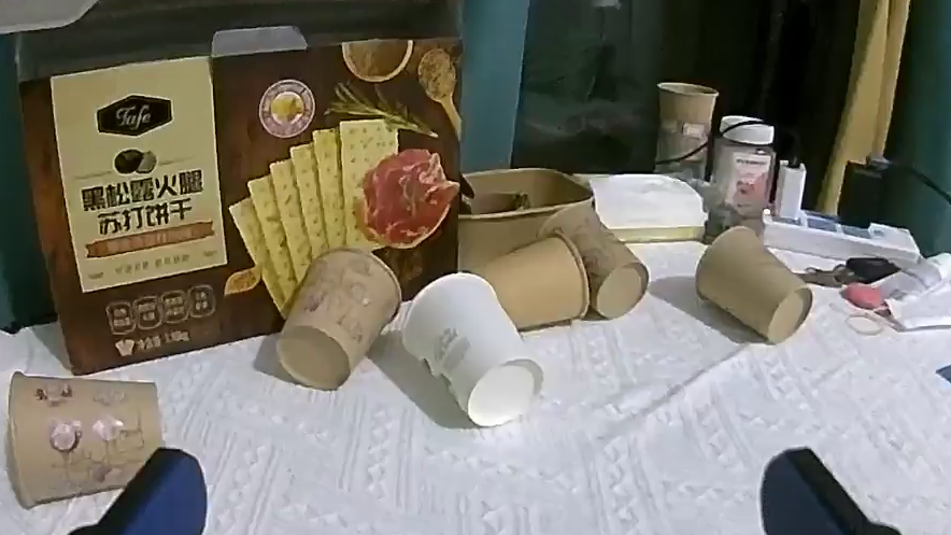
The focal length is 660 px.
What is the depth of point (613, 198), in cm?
65.2
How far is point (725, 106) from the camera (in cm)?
126.0
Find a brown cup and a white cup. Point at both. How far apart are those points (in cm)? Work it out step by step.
Brown cup: pixel (348, 297), depth ≈ 43.7 cm
White cup: pixel (462, 332), depth ≈ 40.2 cm
Difference across the image ≈ 8.0 cm
Depth difference = 43.7 − 40.2 = 3.5 cm
Total distance = √(difference across the image² + depth difference²) = √(8.0² + 3.5²) = 8.7 cm
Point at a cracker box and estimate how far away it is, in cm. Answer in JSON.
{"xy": [210, 142], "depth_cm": 41.5}
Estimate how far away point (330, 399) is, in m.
0.422
